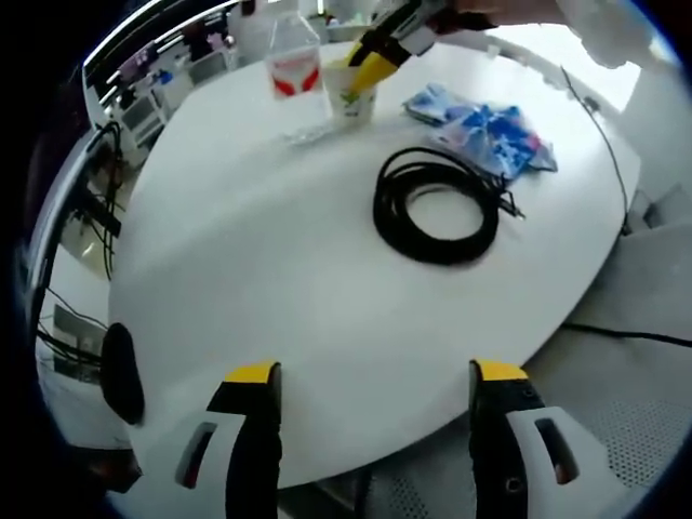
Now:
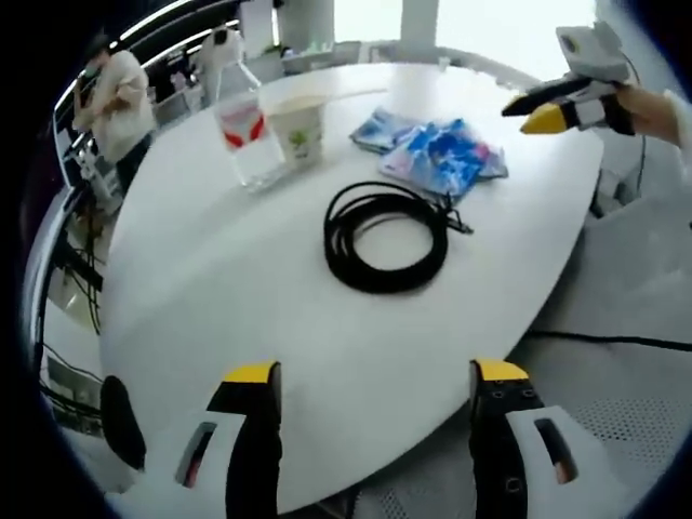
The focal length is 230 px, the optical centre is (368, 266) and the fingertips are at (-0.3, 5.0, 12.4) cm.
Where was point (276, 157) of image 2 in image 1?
[324, 113]
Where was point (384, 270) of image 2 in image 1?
[435, 238]
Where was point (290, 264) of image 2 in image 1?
[332, 220]
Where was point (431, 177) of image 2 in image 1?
[484, 157]
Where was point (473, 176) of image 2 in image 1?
[523, 164]
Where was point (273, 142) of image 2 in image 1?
[323, 97]
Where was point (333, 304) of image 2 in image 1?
[372, 269]
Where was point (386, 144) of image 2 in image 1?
[440, 117]
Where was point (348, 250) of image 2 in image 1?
[399, 212]
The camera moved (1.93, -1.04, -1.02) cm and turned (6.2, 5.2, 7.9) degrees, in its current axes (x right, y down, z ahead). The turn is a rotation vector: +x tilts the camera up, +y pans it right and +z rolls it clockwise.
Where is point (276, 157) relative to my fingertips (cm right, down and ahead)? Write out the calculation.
Match in image 1: (324, 113)
Lens distortion: too large to triangulate
Estimated depth: about 23.9 cm
Right of the camera: about -11.1 cm
Down from the camera: about -13.2 cm
Offset = (right, down, depth) - fingertips = (-11.1, -13.2, 23.9) - (-0.3, 5.0, 12.4) = (-10.8, -18.2, 11.5) cm
Between the fingers? no
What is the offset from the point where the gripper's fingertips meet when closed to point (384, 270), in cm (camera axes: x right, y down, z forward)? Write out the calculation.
Match in image 1: (435, 238)
Lens distortion: too large to triangulate
Estimated depth: about 17.3 cm
Right of the camera = (x - centre x) * depth / focal length = (384 - 368) * 17.3 / 230 = 1.2 cm
Down from the camera = (y - centre y) * depth / focal length = (270 - 266) * 17.3 / 230 = 0.3 cm
Offset = (right, down, depth) - fingertips = (1.2, 0.3, 17.3) - (-0.3, 5.0, 12.4) = (1.5, -4.7, 4.9) cm
Between the fingers? no
